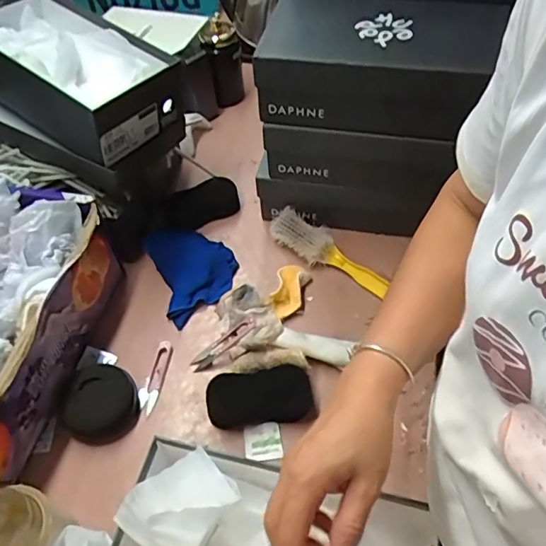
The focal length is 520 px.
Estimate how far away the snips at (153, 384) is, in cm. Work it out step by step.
Edge pixels: (171, 344), (141, 411)
Physical span ≈ 9.7 cm
Span in the image = √((171 - 141)² + (411 - 344)²) = 73 px
Distance = focal length · physical span / span in the image = 520 · 9.7 / 73 = 69.1 cm
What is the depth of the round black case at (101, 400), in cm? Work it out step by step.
Edge pixels: (99, 364), (99, 445)
Physical span ≈ 10.2 cm
Span in the image = 445 - 364 = 81 px
Distance = focal length · physical span / span in the image = 520 · 10.2 / 81 = 65.5 cm
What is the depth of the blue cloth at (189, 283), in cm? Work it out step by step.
Edge pixels: (150, 234), (182, 329)
Physical span ≈ 15.2 cm
Span in the image = √((182 - 150)² + (329 - 234)²) = 100 px
Distance = focal length · physical span / span in the image = 520 · 15.2 / 100 = 79.0 cm
